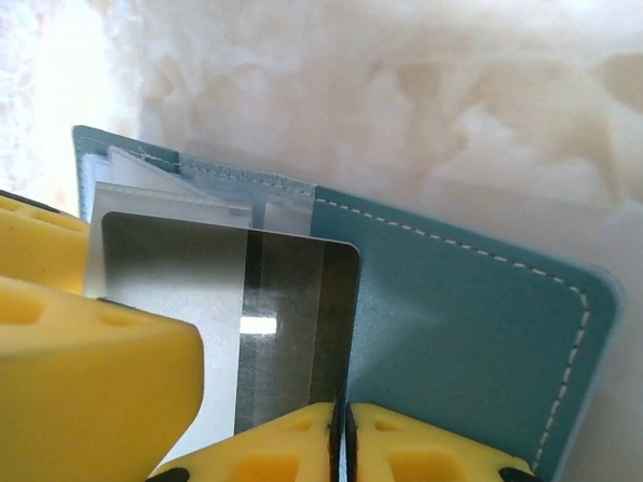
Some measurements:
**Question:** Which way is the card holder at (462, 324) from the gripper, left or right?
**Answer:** Right

